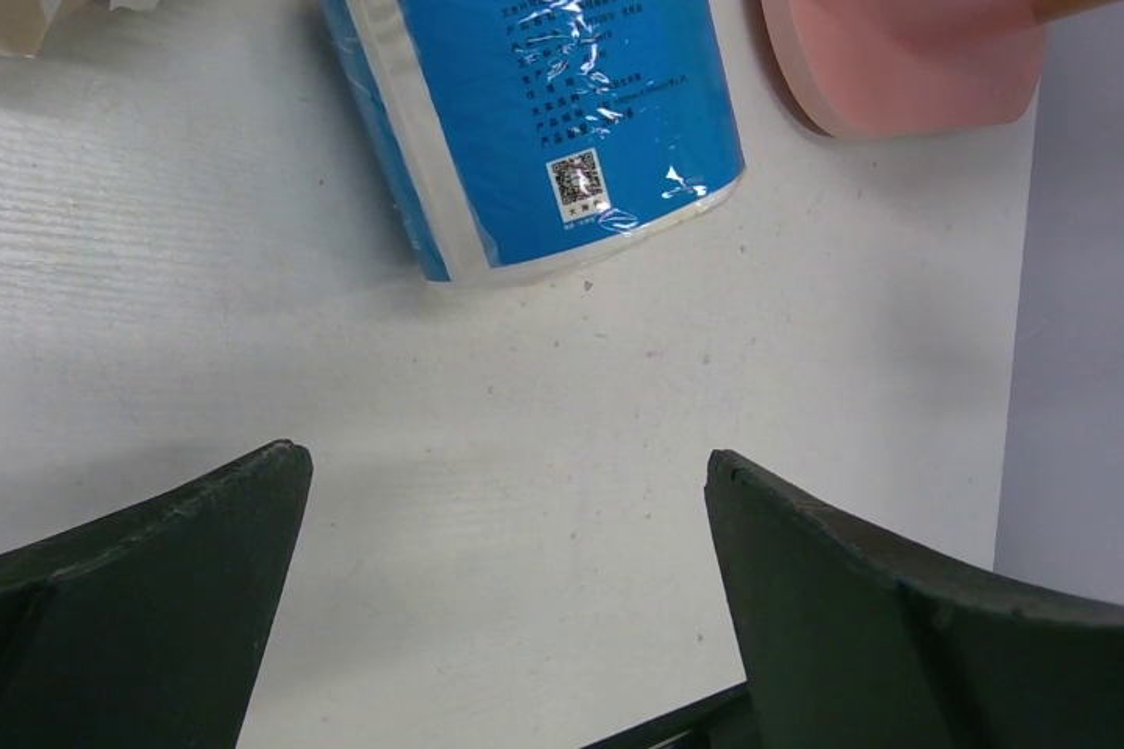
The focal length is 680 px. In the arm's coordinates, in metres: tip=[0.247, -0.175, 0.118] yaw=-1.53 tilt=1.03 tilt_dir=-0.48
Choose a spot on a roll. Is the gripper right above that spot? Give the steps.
Roll: pixel (547, 108)
Spot straight below the gripper: (316, 417)
Gap right in the picture: about 0.019 m
Gap up in the picture: about 0.083 m
Picture right, in the arm's axes = (cos(yaw), sin(yaw)) = (cos(-1.53), sin(-1.53)) = (0.041, -0.999)
Picture up, in the arm's axes = (-sin(yaw), cos(yaw)) = (0.999, 0.041)
Move = gap right * picture right + gap up * picture up = 0.019 * (0.041, -0.999) + 0.083 * (0.999, 0.041) = (0.084, -0.016) m
Goal = tip + move = (0.247, -0.175) + (0.084, -0.016) = (0.331, -0.191) m
Distance to move = sqrt(0.084^2 + (-0.016)^2) = 0.086 m
Lined up (within 0.02 m)? 0.086 >= 0.02, so no
